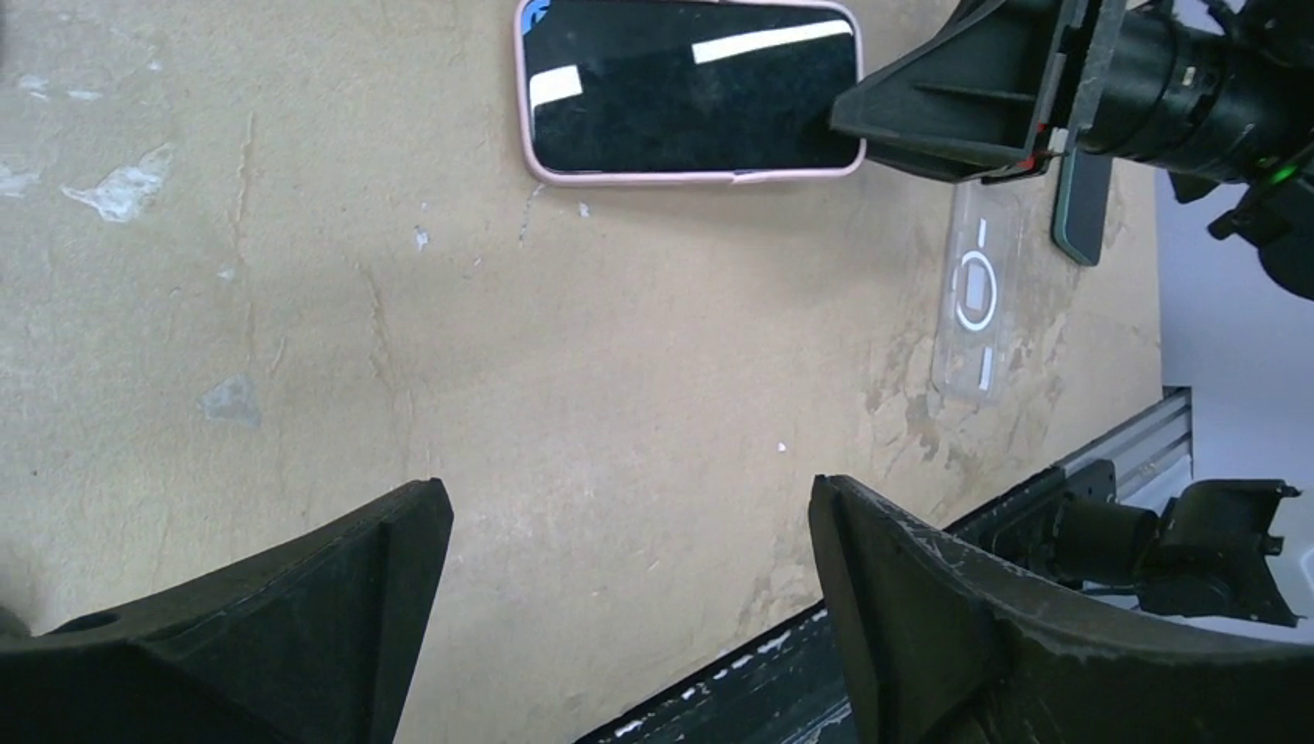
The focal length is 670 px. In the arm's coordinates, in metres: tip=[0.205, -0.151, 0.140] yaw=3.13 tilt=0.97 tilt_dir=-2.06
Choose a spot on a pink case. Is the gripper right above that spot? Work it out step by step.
Pink case: at (563, 179)
Going straight down, the gripper lands at: (453, 439)
Gap right in the image: about 0.040 m
Gap up in the image: about 0.105 m
Image right, in the arm's axes = (cos(yaw), sin(yaw)) = (cos(3.13), sin(3.13)) = (-1.000, 0.012)
Image up, in the arm's axes = (-sin(yaw), cos(yaw)) = (-0.012, -1.000)
Move = gap right * image right + gap up * image up = 0.040 * (-1.000, 0.012) + 0.105 * (-0.012, -1.000) = (-0.041, -0.105) m
Target = tip + move = (0.205, -0.151) + (-0.041, -0.105) = (0.164, -0.256) m
Distance to move = sqrt((-0.041)^2 + (-0.105)^2) = 0.113 m
Lined up (within 0.02 m)? 0.113 >= 0.02, so no
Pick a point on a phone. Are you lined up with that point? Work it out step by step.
Phone: at (682, 92)
Going straight down, the gripper lands at: (453, 439)
Gap right in the image: about 0.083 m
Gap up in the image: about 0.144 m
Image right, in the arm's axes = (cos(yaw), sin(yaw)) = (cos(3.13), sin(3.13)) = (-1.000, 0.012)
Image up, in the arm's axes = (-sin(yaw), cos(yaw)) = (-0.012, -1.000)
Move = gap right * image right + gap up * image up = 0.083 * (-1.000, 0.012) + 0.144 * (-0.012, -1.000) = (-0.085, -0.143) m
Target = tip + move = (0.205, -0.151) + (-0.085, -0.143) = (0.120, -0.294) m
Distance to move = sqrt((-0.085)^2 + (-0.143)^2) = 0.166 m
Lined up (within 0.02 m)? 0.166 >= 0.02, so no
